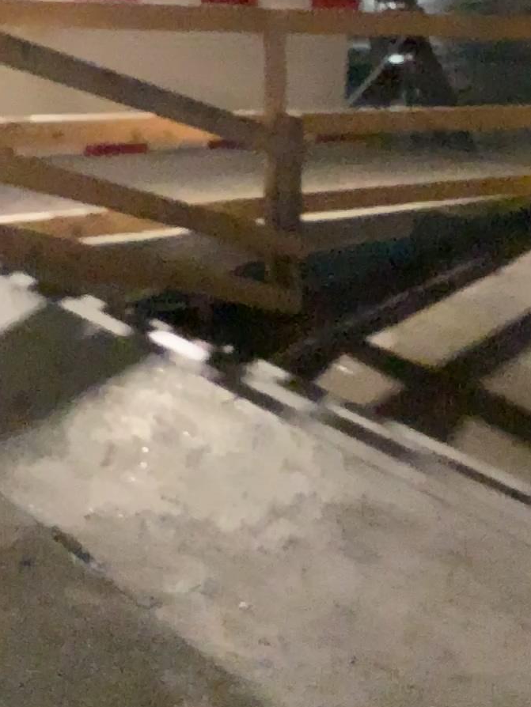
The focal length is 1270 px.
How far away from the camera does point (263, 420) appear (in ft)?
10.8

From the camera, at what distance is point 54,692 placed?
230 centimetres

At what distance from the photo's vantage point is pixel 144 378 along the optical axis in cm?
364

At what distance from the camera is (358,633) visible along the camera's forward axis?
236 centimetres

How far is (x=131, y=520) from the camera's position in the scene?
2835 mm

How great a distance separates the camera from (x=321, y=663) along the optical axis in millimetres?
2291

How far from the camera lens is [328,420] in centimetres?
338

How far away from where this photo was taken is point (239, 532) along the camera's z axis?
108 inches

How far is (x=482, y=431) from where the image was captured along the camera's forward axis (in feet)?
15.8
